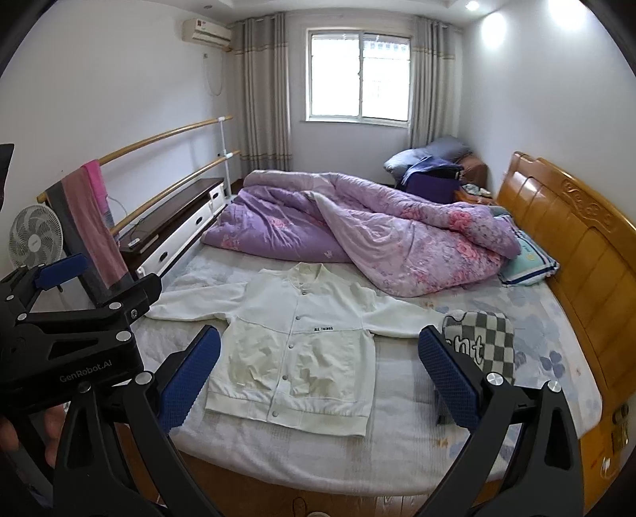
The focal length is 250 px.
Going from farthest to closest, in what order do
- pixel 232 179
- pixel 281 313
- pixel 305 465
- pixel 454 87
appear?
pixel 232 179 → pixel 454 87 → pixel 281 313 → pixel 305 465

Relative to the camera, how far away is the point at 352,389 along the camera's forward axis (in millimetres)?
641

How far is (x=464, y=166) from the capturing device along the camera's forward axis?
207.5cm

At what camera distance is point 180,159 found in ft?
7.09

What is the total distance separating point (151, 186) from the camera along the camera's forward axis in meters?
1.83

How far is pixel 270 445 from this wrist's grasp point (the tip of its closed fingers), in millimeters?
596

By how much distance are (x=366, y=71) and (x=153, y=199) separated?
9.778ft

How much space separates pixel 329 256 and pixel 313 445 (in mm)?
790

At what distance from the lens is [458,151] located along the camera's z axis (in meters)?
2.20

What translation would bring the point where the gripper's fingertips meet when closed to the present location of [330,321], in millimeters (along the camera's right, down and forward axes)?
(47, 190, 727)

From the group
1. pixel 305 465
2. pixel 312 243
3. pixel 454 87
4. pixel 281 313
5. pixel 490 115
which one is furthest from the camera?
pixel 454 87

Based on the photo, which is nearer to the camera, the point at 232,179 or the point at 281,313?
the point at 281,313

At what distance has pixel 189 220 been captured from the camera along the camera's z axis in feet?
6.56

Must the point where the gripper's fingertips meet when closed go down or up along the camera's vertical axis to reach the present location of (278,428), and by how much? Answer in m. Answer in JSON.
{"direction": "down", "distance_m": 0.423}

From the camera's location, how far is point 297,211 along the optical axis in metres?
1.35

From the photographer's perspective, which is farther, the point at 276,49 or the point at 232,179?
the point at 232,179

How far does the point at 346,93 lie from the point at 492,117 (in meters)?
1.95

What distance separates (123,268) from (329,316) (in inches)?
55.35

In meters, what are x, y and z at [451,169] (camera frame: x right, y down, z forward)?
(1.317, -0.867, 2.030)

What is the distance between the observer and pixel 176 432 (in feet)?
1.58

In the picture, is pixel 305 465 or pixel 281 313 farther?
pixel 281 313

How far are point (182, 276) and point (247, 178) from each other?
940 mm

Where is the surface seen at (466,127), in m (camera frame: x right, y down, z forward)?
(1.879, -1.637, 2.323)

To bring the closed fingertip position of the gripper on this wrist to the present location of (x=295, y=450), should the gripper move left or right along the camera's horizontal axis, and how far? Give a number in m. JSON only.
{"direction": "left", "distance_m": 0.057}

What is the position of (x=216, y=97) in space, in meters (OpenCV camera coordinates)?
(-1.331, -2.117, 2.523)

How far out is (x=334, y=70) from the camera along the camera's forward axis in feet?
8.55

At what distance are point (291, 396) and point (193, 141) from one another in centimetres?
277.5
